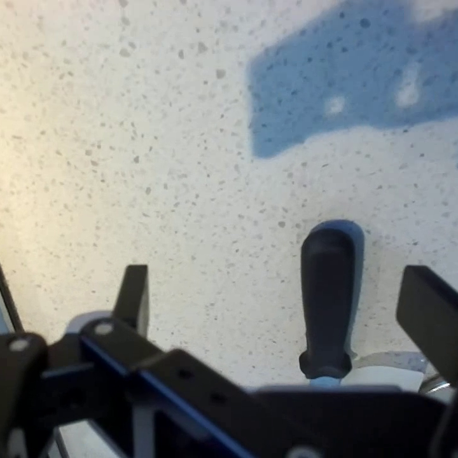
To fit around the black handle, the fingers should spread 2.8cm.
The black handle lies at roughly 24.8cm from the camera.
